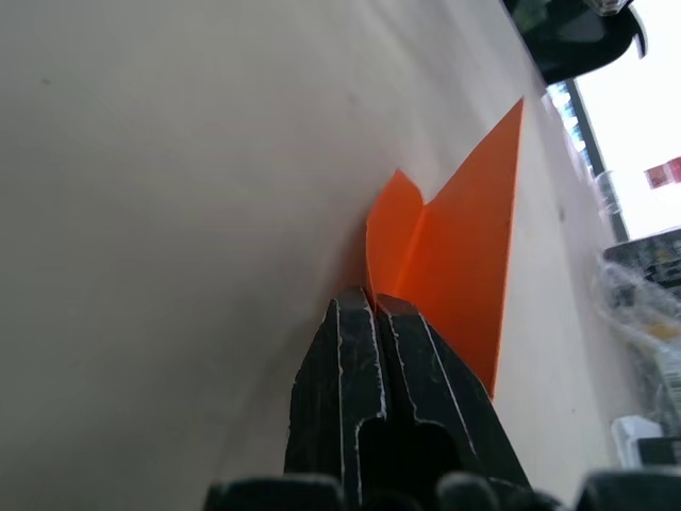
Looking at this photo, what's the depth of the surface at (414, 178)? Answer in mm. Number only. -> 161
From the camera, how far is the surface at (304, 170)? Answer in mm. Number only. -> 111
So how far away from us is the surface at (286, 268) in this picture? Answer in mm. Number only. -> 96
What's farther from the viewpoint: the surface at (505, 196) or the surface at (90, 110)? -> surface at (505, 196)
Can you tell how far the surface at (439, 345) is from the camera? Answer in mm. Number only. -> 71
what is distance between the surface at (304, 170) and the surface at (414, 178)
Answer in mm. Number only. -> 63
